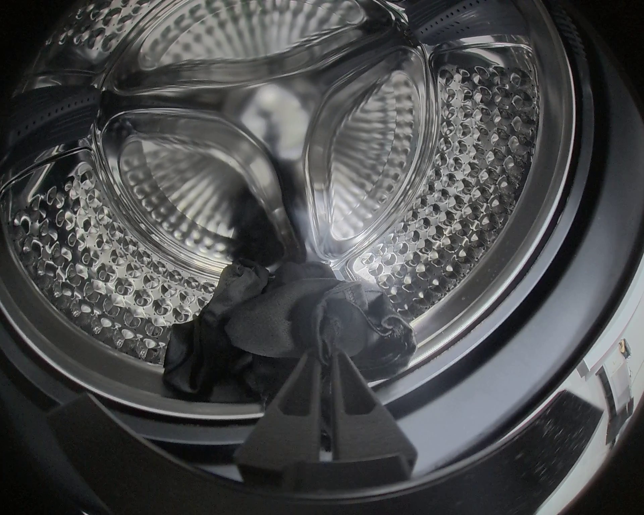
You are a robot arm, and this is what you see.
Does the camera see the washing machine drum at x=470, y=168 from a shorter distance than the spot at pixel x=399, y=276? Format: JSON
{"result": true}

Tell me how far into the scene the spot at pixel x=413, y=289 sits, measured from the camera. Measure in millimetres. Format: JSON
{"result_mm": 222}

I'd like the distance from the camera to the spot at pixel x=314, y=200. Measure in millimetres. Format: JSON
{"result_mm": 238}

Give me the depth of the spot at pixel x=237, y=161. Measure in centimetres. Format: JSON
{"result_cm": 18}

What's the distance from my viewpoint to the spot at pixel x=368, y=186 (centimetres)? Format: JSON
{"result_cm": 26}

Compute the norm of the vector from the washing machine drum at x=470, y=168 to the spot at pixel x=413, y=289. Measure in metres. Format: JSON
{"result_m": 0.18}

